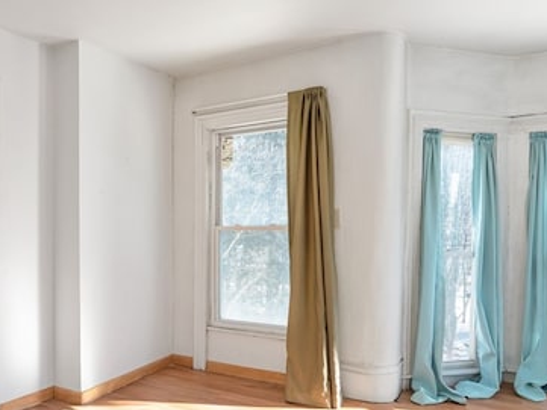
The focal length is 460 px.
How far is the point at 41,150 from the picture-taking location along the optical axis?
3.22 m

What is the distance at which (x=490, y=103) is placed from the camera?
3.97 m

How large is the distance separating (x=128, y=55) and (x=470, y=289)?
11.0ft

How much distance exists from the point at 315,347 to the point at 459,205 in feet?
5.44

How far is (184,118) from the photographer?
13.9 feet

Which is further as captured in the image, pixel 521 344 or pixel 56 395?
pixel 521 344

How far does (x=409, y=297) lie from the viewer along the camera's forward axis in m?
3.71

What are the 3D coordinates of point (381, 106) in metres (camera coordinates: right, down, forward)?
(0.75, -0.70, 3.47)

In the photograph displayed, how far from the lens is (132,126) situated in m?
3.75

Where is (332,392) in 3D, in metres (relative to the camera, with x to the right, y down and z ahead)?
(0.42, 1.37, 3.29)

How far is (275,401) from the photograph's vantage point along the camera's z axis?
335cm

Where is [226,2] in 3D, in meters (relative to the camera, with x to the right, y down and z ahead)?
(-0.30, -1.22, 2.83)

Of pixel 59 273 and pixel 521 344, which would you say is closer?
pixel 59 273

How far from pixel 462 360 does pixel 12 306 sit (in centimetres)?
350

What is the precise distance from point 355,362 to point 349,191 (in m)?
1.28

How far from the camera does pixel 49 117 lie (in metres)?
3.29

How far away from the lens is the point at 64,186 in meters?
3.24

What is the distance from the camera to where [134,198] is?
3.74 m

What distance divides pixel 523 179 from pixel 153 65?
3164 mm

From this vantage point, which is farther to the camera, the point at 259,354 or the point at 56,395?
the point at 259,354

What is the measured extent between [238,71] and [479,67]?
1.93 meters
